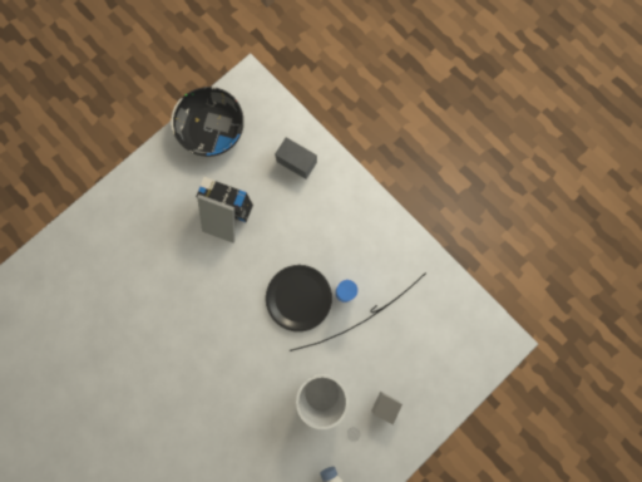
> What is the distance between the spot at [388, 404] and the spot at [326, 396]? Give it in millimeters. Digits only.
118
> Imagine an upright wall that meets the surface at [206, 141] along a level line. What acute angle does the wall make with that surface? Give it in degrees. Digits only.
89
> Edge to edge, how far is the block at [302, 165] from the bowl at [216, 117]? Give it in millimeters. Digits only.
81
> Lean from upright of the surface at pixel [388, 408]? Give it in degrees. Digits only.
90
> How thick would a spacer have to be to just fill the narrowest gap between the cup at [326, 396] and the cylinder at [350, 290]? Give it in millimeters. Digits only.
133
